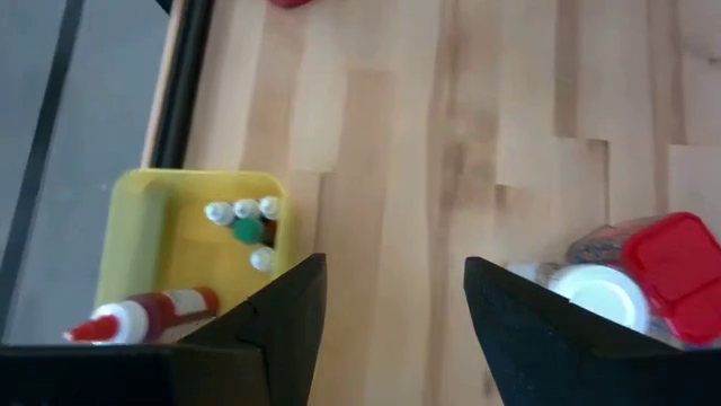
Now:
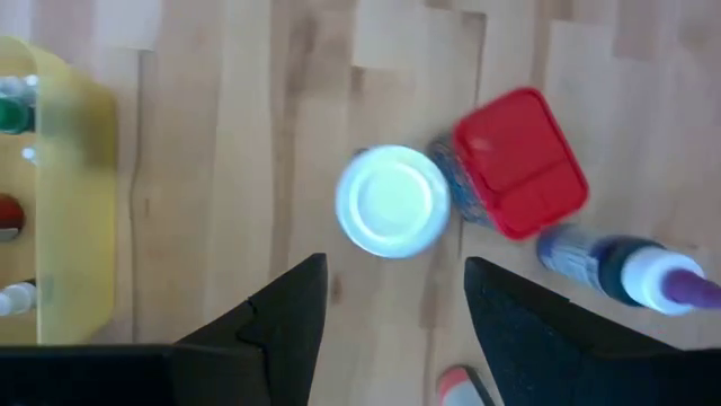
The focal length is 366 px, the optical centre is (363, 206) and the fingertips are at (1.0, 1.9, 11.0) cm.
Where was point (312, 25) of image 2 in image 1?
[461, 151]
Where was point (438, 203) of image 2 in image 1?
[641, 314]
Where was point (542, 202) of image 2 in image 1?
[714, 310]
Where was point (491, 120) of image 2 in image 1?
[658, 240]
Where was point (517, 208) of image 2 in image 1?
[692, 315]
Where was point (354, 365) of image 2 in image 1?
out of view
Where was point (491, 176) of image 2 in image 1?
[664, 288]
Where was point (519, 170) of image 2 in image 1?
[691, 283]
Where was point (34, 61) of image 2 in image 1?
[279, 190]
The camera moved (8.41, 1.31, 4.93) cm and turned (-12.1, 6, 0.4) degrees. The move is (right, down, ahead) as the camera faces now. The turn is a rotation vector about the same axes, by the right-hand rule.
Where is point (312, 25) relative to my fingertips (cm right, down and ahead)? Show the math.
Match in image 1: (461, 151)
Lens distortion: small
With the camera's turn undone = (461, 151) rotated by (12.1, -6, -0.4) degrees = (424, 70)
Disparity in x = 424 - 312 = 112 px
Pixels from centre = 424 - 363 = 61 px
Depth = (focal length * move right - pixels from centre * move ahead) / disparity = (366 * 8.41 - 61 * 4.93) / 112 = (3078.06 - 300.73) / 112 = 2777.33 / 112 = 24.8 cm
Right of the camera = (x - centre x) * depth / focal length = (312 - 363) * 24.8 / 366 = -3.5 cm
Down from the camera = (y - centre y) * depth / focal length = (25 - 206) * 24.8 / 366 = -12.3 cm
Offset = (right, down, depth) - fingertips = (-3.5, -12.3, 24.8) - (1.0, 1.9, 11.0) = (-4.5, -14.2, 13.8) cm
Between the fingers? no
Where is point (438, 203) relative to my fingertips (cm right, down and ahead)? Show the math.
Match in image 1: (641, 314)
Lens distortion: small
With the camera's turn undone = (641, 314) rotated by (12.1, -6, -0.4) degrees = (577, 228)
Disparity in x = 577 - 438 = 139 px
Pixels from centre = 577 - 363 = 214 px
Depth = (focal length * move right - pixels from centre * move ahead) / disparity = (366 * 8.41 - 214 * 4.93) / 139 = (3078.06 - 1055.02) / 139 = 2023.04 / 139 = 14.6 cm
Right of the camera = (x - centre x) * depth / focal length = (438 - 363) * 14.6 / 366 = 3.0 cm
Down from the camera = (y - centre y) * depth / focal length = (203 - 206) * 14.6 / 366 = -0.1 cm
Offset = (right, down, depth) - fingertips = (3.0, -0.1, 14.6) - (1.0, 1.9, 11.0) = (2.0, -2.0, 3.6) cm
Between the fingers? no
